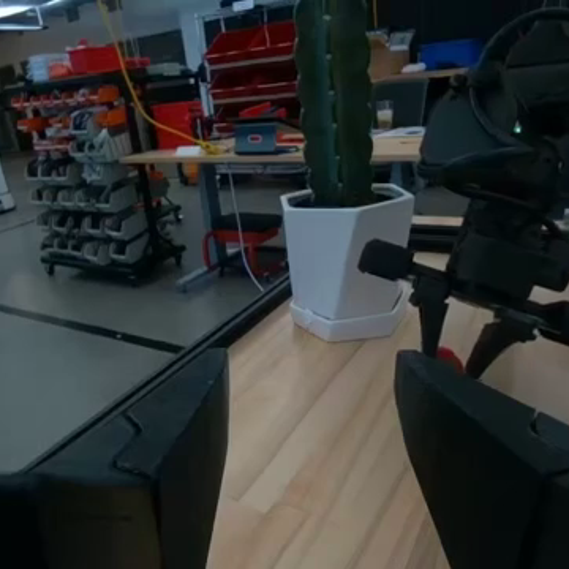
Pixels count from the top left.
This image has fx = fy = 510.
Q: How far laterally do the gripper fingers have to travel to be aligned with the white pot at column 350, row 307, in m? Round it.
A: Compared with the fingertips, the white pot at column 350, row 307 sits off to the side by 0.07 m to the right.
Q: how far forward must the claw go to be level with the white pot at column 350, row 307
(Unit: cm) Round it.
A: Looking down the gripper's axis, the fingertips are behind the white pot at column 350, row 307 by 39 cm.
